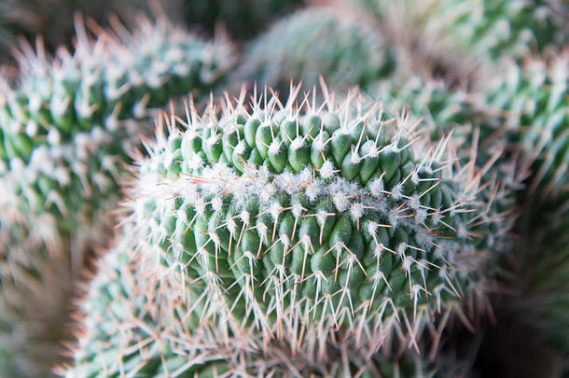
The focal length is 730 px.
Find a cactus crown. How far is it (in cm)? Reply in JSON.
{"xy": [315, 218], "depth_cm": 16.1}
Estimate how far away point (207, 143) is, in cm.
16.5
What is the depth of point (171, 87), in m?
0.215
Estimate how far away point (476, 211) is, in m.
0.181
